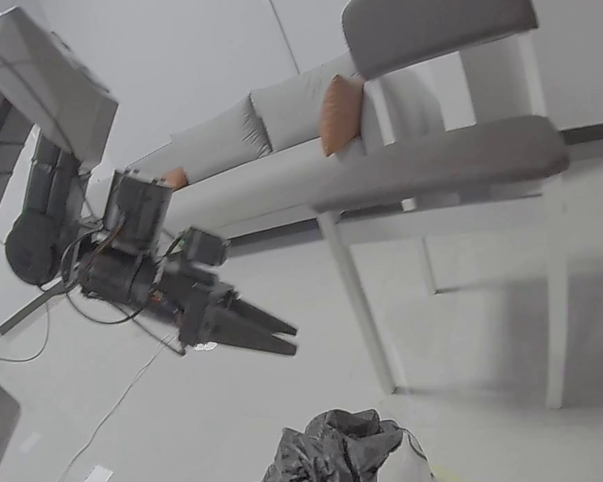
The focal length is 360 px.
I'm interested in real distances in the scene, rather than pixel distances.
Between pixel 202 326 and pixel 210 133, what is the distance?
2.157 meters

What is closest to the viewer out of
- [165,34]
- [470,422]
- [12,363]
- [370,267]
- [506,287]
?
[470,422]

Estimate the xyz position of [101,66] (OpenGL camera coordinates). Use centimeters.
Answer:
(-164.7, 148.2, -264.4)

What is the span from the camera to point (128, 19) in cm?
237.1

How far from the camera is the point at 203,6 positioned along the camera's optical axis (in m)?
2.165

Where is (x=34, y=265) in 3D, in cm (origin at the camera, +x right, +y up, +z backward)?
(-24.1, -1.5, -28.0)

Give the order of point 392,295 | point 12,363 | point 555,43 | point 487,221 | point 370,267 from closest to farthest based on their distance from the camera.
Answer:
1. point 487,221
2. point 392,295
3. point 370,267
4. point 555,43
5. point 12,363

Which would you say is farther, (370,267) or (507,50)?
(507,50)

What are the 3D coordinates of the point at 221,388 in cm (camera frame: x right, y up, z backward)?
(-22.6, -40.8, -93.4)

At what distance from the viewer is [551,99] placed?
1.634 m

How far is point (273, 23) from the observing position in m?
2.068

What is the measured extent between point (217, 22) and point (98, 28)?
1.152m

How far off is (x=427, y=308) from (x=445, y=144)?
0.483 m

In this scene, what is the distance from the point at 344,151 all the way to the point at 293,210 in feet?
1.245

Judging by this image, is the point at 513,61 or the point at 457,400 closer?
the point at 457,400

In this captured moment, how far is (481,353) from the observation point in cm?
69.0

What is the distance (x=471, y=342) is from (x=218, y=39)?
7.767 ft

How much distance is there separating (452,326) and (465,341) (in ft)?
0.231

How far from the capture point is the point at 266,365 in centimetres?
96.0

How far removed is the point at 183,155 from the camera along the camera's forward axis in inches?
94.35

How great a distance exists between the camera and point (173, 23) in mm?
2282

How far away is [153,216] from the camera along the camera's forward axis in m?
0.297

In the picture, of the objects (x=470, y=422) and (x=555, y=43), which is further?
(x=555, y=43)
